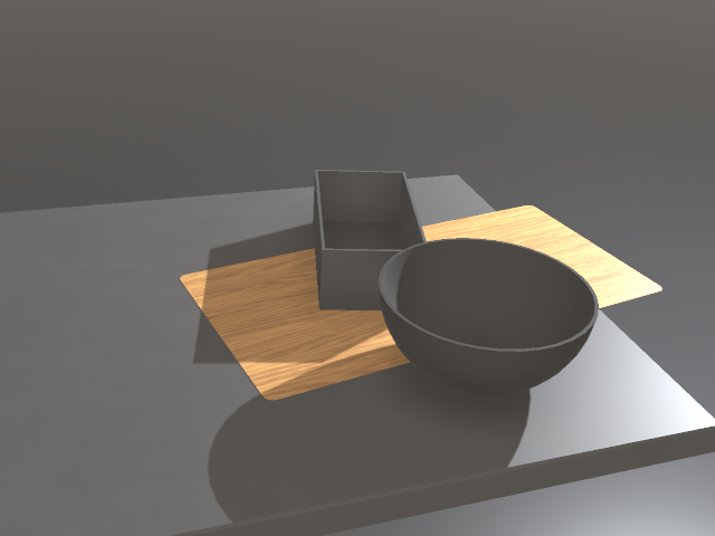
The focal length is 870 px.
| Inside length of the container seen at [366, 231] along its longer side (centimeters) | 17.9 |
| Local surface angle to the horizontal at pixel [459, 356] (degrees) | 82 |
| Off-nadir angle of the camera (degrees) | 61 |
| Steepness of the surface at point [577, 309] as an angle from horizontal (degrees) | 73 |
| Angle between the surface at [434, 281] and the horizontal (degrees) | 62 |
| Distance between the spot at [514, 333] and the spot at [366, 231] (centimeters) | 24.1 |
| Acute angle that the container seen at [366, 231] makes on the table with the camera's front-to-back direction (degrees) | 6 |
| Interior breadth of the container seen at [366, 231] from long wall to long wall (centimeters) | 9.3 |
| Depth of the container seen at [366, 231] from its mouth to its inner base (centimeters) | 6.1 |
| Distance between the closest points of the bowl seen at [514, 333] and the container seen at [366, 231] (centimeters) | 0.6 |
